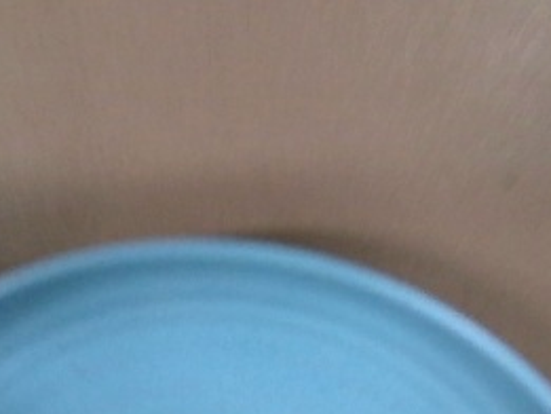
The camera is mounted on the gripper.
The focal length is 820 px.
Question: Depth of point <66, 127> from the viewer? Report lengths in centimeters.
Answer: 18.6 centimeters

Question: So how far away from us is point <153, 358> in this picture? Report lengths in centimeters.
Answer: 18.0 centimeters

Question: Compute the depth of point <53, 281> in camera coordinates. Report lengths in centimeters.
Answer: 16.7 centimeters

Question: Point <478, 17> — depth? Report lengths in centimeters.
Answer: 17.8 centimeters

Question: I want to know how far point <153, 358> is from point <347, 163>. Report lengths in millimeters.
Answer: 61 millimeters

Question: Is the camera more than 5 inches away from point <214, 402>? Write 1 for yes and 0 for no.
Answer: 1

